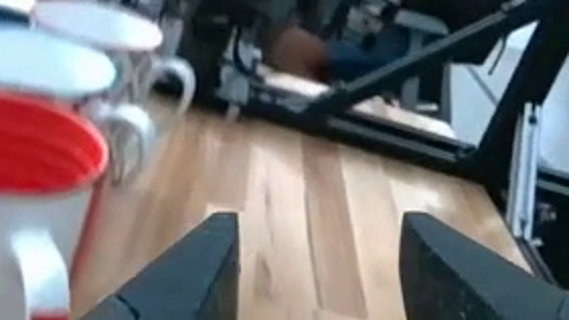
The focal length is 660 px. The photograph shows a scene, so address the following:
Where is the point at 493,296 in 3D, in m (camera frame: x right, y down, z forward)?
(0.024, 0.016, 0.076)

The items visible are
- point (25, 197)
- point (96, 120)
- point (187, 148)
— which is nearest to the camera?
point (25, 197)

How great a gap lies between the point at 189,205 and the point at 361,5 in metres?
0.221

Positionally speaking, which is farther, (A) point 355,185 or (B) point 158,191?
(A) point 355,185

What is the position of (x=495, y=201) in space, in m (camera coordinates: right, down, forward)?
(0.238, 0.046, 0.751)

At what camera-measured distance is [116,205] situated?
1.678 ft

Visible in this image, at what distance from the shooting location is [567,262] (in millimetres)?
803

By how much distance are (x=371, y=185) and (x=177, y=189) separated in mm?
223

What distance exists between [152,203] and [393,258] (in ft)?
0.693

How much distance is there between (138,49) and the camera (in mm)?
393

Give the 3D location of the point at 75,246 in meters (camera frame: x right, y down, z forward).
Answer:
(-0.082, 0.033, 0.256)

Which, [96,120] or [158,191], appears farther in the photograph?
[158,191]

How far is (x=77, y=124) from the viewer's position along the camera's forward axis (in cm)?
28.8

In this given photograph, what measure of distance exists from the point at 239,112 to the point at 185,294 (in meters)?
0.670

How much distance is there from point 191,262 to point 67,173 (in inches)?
8.55

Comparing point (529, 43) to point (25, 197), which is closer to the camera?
point (25, 197)

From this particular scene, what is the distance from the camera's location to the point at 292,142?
2.364ft

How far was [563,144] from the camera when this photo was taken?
312.2 centimetres

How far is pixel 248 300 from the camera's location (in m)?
0.462

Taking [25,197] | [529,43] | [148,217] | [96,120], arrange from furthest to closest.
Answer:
[529,43]
[148,217]
[96,120]
[25,197]

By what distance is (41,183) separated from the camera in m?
0.285

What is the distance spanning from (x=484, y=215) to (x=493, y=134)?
10.2 centimetres

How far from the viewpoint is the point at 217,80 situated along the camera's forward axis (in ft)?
2.426
